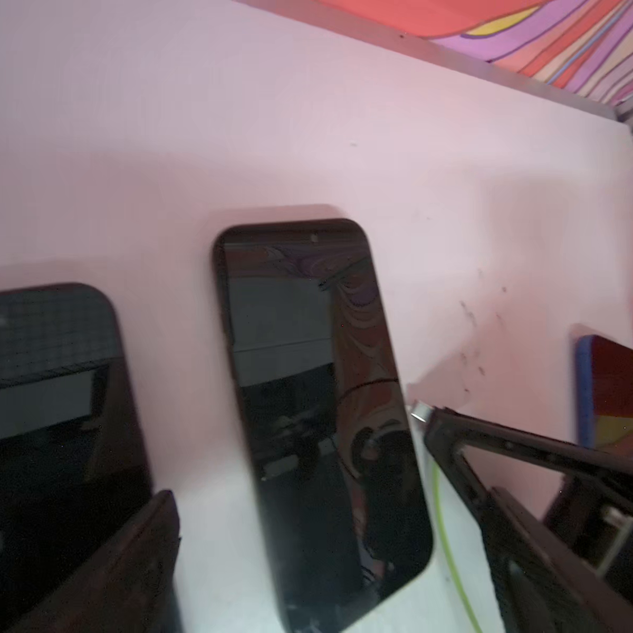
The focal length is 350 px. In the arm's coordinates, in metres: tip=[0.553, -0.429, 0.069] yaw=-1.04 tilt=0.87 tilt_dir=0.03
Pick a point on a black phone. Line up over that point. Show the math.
Black phone: pixel (314, 367)
Going straight down, the gripper lands at: (274, 486)
Gap right in the image: about 0.013 m
Gap up in the image: about 0.041 m
Image right, in the arm's axes = (cos(yaw), sin(yaw)) = (cos(-1.04), sin(-1.04)) = (0.506, -0.862)
Image up, in the arm's axes = (-sin(yaw), cos(yaw)) = (0.862, 0.506)
Move = gap right * image right + gap up * image up = 0.013 * (0.506, -0.862) + 0.041 * (0.862, 0.506) = (0.042, 0.010) m
New position = tip + move = (0.553, -0.429) + (0.042, 0.010) = (0.595, -0.419) m
Length of the move = sqrt(0.042^2 + 0.010^2) = 0.043 m
Already lined up (within 0.02 m)? 0.043 >= 0.02, so no
